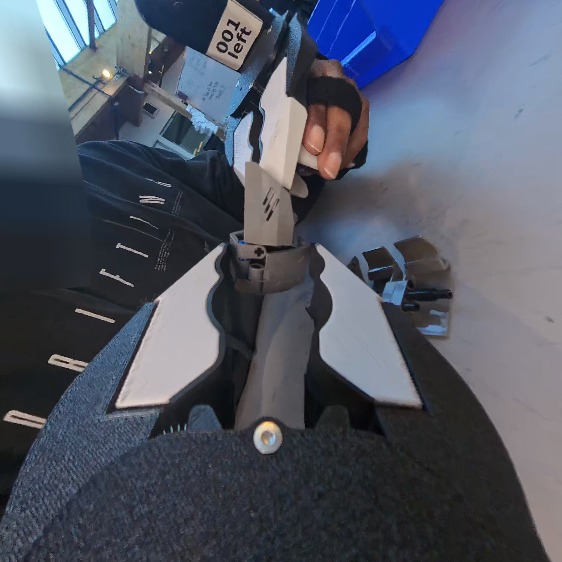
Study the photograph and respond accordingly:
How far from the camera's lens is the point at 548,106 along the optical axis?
142 mm

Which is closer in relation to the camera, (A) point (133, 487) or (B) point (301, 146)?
(A) point (133, 487)

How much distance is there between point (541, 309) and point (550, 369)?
0.081 ft

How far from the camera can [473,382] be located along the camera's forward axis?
0.124 m

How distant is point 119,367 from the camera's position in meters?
0.069

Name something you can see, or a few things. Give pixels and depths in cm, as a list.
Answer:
- grey table (462, 163): 17.5 cm
- small dark grey brick assembly (263, 269): 13.1 cm
- blue bin (379, 13): 25.2 cm

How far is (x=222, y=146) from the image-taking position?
315.9 centimetres

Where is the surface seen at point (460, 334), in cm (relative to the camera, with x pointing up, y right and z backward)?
(-2.6, 9.1, -13.6)

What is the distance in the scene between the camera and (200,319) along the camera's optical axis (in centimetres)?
8.4

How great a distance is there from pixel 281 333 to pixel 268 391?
61mm

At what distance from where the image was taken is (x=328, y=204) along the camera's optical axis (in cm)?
31.9

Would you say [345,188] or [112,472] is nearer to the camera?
[112,472]

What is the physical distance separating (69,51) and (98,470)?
6844mm

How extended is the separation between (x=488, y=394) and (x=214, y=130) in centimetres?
478.9

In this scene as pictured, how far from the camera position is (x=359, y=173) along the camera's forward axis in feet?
0.936

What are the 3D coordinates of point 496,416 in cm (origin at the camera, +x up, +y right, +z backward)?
(-5.5, 8.9, -11.3)

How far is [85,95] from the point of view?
13.718 feet

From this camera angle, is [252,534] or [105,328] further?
[105,328]
